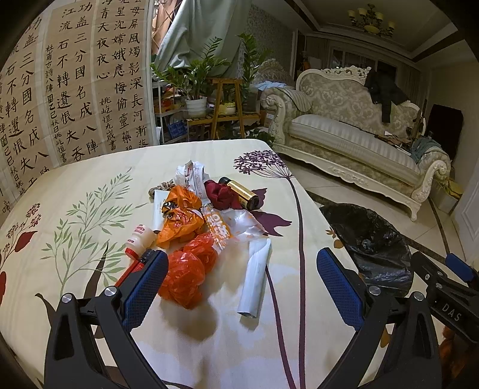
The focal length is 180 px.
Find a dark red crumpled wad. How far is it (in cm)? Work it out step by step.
Position in the image: (221, 194)
Endpoints: (209, 199), (233, 191)
Size in pixels = √((233 − 209)² + (199 − 191)²) = 25 px
True size ≈ 3.2 cm
Distance from the camera = focal length × true size ÷ size in pixels = 180 × 3.2 ÷ 25 = 23.0 cm
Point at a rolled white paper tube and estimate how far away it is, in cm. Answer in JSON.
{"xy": [255, 281], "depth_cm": 15.8}
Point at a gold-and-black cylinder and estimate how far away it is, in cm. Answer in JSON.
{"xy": [242, 193], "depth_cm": 24.9}
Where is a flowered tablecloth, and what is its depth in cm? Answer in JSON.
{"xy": [89, 185], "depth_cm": 28.8}
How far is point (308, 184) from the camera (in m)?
1.456
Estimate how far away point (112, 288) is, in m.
0.062
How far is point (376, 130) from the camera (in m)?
1.453
